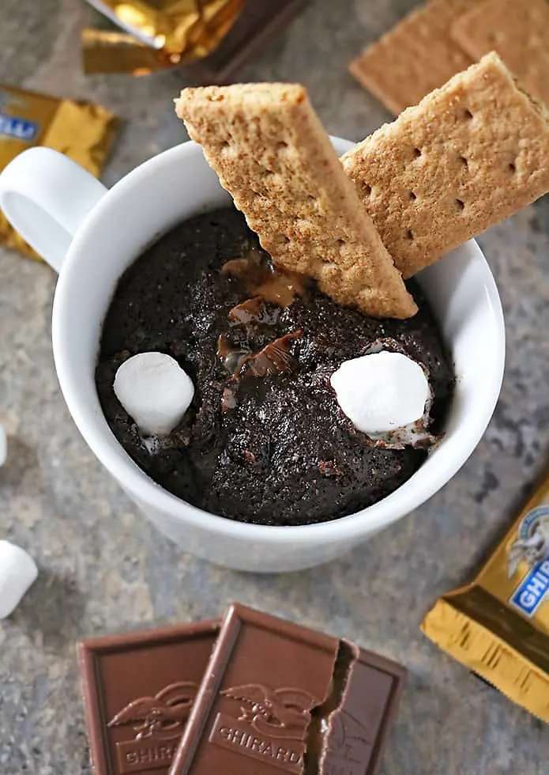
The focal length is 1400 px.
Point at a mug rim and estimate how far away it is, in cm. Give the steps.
Pixel: (223, 523)
Edges: (52, 327), (444, 485)
Size in the image = √((444 - 52)² + (485 - 327)²) = 423 px
Real size ≈ 8.0 cm
Depth = focal length · real size / size in the image = 1400 · 8.0 / 423 = 26.5 cm
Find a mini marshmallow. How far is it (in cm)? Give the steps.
Pixel: (381, 391)
Edges: (332, 386), (430, 395)
Size in the image = √((430 - 332)² + (395 - 386)²) = 98 px
Real size ≈ 1.9 cm
Depth = focal length · real size / size in the image = 1400 · 1.9 / 98 = 27.1 cm
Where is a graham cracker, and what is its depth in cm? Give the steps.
Pixel: (294, 190)
Edges: (211, 86), (396, 316)
Size in the image = √((396 - 211)² + (316 - 86)²) = 295 px
Real size ≈ 5.4 cm
Depth = focal length · real size / size in the image = 1400 · 5.4 / 295 = 25.6 cm
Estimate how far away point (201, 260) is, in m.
0.291
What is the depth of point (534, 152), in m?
0.250
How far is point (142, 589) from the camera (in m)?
0.337
